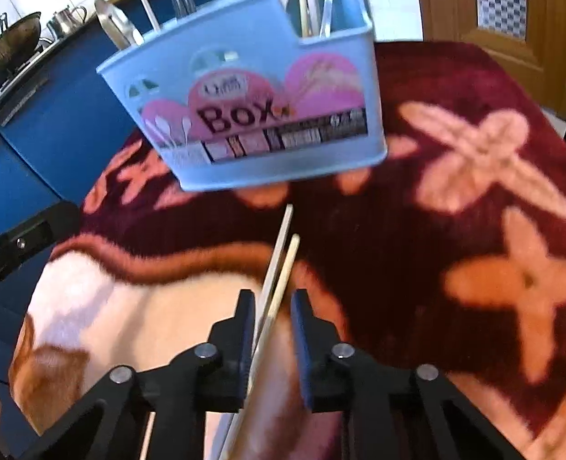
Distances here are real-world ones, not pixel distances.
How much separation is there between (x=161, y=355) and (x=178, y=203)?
5.45 inches

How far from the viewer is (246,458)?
10.6 cm

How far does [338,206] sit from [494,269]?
0.362 ft

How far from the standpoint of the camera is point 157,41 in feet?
0.418

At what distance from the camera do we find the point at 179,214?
230mm

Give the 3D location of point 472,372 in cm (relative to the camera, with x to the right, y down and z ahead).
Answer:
(9.3, 6.9, 9.9)

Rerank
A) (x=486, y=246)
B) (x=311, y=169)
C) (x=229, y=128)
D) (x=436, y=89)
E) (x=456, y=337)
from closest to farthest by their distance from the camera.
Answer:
(x=456, y=337)
(x=486, y=246)
(x=229, y=128)
(x=311, y=169)
(x=436, y=89)

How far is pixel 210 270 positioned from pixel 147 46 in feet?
0.502

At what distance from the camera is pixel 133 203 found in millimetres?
266

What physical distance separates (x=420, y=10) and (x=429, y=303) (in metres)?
1.510

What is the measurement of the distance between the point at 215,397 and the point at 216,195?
0.611ft

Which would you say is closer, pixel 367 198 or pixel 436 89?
pixel 367 198

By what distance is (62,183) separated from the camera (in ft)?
1.742

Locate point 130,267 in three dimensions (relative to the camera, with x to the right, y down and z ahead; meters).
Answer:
(-0.124, 0.031, 0.203)

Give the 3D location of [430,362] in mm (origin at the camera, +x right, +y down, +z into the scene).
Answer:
(72, 64, 111)

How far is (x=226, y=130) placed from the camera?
0.185 metres

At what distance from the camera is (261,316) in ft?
0.487

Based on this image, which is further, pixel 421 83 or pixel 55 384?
pixel 421 83

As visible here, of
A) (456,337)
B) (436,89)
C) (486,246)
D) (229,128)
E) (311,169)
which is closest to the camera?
(456,337)

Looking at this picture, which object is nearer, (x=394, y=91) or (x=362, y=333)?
(x=362, y=333)

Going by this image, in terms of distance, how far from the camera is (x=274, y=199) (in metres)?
0.207

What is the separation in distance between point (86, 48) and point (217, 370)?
0.724m

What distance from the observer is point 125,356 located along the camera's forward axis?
15.7 centimetres
